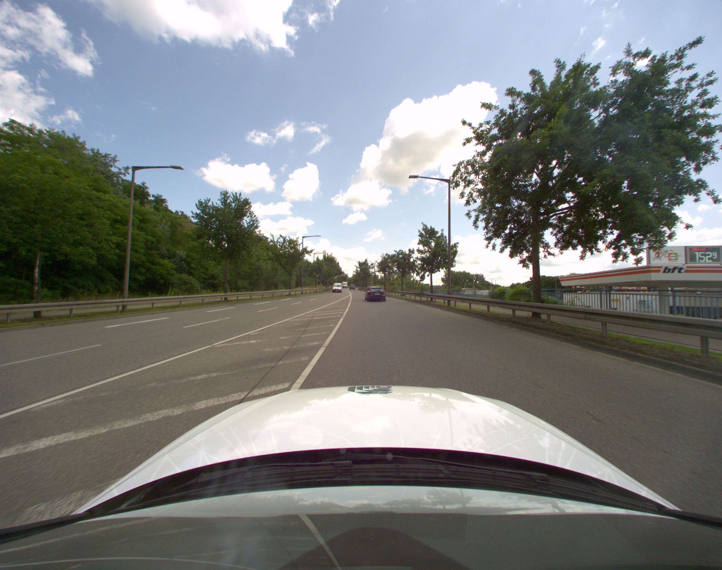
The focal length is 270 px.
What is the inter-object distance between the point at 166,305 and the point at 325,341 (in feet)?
60.3

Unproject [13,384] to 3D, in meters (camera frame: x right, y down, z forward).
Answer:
(-5.86, 1.66, 4.49)

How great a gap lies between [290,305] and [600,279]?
2283 cm

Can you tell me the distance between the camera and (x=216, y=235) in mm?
22292

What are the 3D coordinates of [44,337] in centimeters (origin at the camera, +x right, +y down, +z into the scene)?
(-1040, 173, 873)

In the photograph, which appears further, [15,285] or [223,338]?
[15,285]

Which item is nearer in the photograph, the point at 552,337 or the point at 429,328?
the point at 552,337

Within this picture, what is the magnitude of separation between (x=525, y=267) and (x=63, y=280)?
28.9 m

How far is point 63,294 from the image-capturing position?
1850cm

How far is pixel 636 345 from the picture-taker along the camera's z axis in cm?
576

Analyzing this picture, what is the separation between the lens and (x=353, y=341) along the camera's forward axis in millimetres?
7580

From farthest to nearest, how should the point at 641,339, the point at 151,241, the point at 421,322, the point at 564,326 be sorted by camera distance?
1. the point at 151,241
2. the point at 421,322
3. the point at 564,326
4. the point at 641,339

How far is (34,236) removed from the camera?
11554 mm

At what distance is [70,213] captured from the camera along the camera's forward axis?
41.8 ft

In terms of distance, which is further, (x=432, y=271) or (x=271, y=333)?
(x=432, y=271)

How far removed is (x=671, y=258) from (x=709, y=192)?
920cm

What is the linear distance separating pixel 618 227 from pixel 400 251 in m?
28.4

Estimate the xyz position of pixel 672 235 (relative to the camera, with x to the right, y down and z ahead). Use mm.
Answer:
(8001, -1226, 7046)

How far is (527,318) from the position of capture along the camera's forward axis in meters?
9.77

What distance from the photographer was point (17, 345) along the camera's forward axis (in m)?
7.55

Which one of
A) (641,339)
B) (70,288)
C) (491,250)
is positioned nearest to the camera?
(641,339)

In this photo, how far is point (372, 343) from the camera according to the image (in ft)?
23.6

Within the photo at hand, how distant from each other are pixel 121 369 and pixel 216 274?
32.0m
